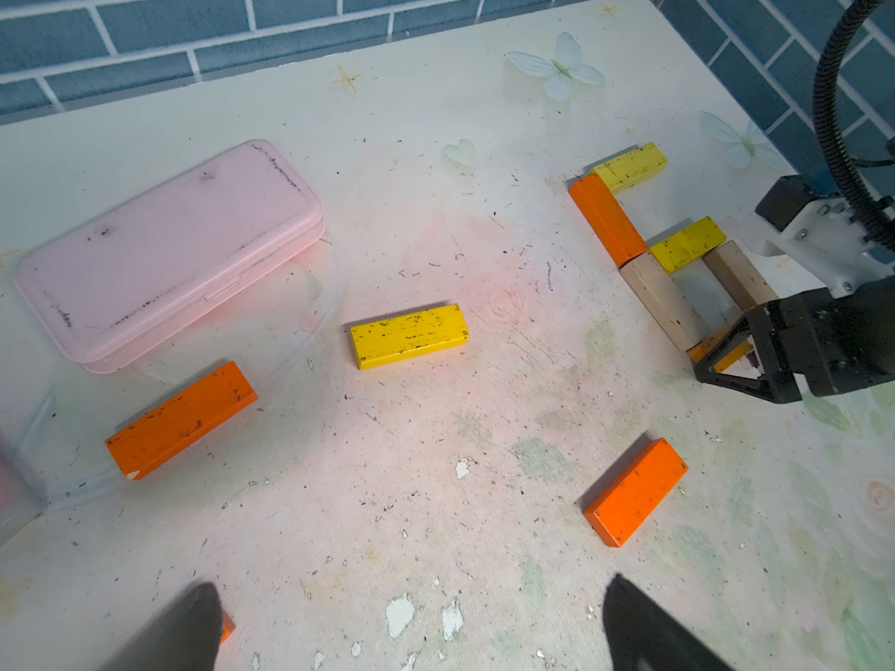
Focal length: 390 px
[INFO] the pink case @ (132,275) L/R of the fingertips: left
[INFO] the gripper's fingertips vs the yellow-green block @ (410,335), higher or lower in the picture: lower
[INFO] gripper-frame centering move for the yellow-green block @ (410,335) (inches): 0.1 left, 1.1 down
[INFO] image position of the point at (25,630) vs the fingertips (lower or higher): lower
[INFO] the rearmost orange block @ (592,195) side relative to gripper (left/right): right
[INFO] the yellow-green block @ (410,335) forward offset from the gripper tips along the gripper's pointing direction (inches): 8.4
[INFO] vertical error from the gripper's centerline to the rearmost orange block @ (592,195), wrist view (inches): 2.1 up
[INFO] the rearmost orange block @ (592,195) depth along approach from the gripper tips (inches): 13.1
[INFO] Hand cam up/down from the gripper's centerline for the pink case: up
